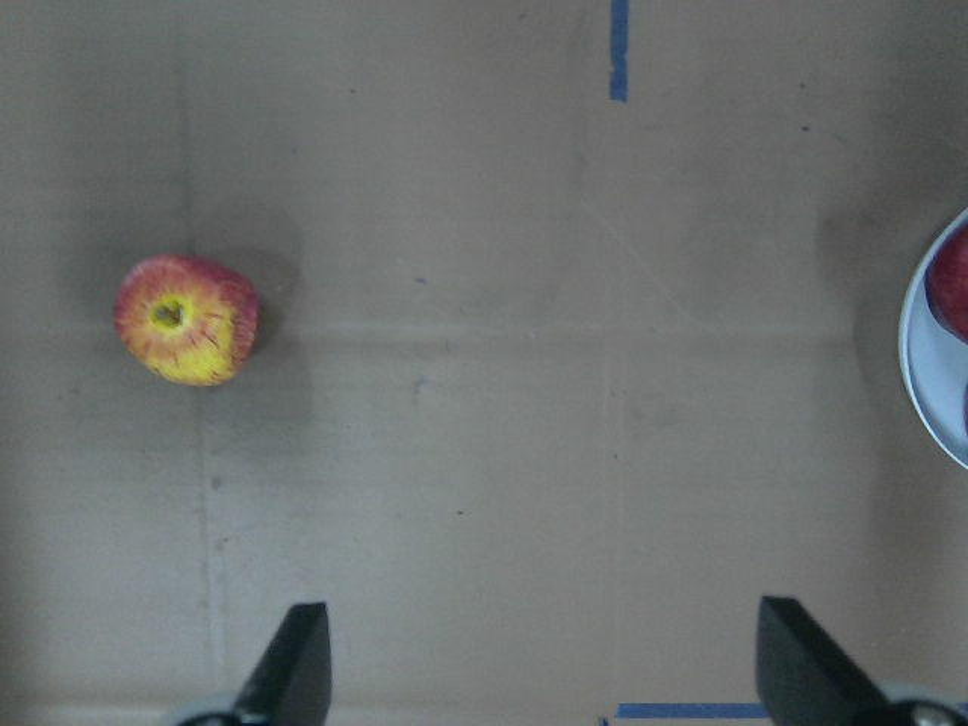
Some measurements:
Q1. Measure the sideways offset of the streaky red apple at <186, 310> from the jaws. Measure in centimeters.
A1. left: 16.3

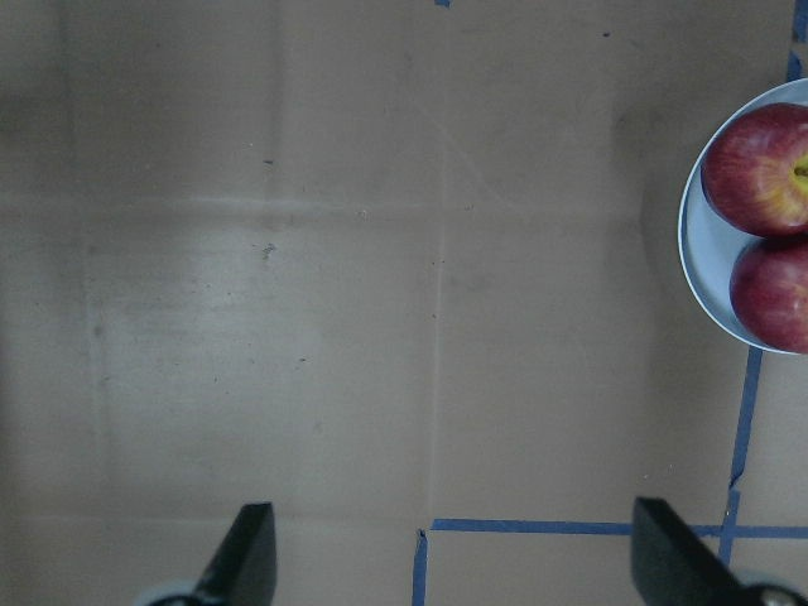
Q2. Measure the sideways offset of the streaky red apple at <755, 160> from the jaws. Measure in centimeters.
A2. right: 18.2

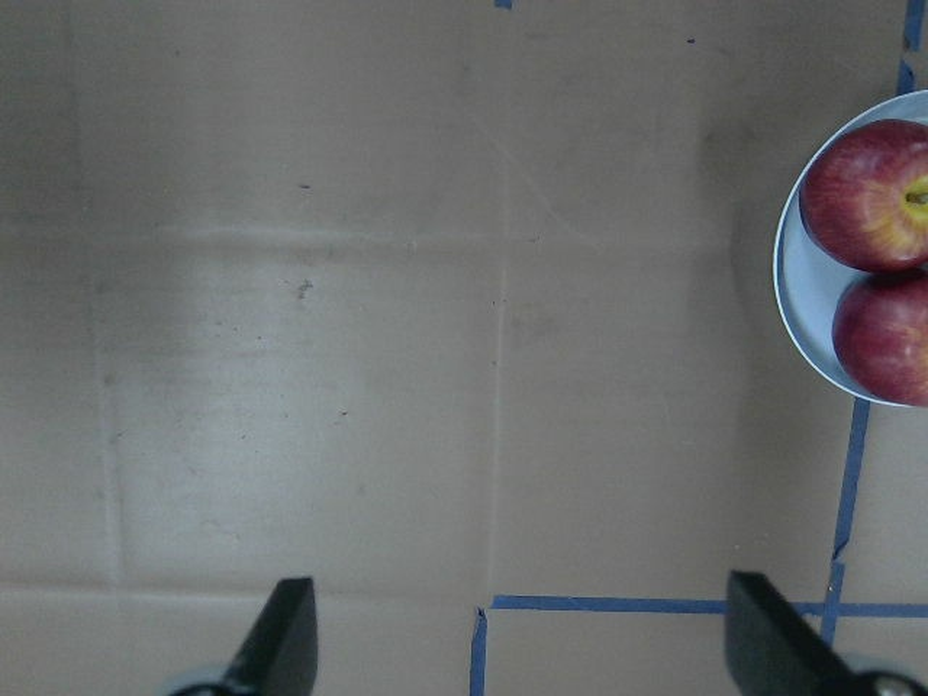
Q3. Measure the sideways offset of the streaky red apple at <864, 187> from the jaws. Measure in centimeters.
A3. right: 18.1

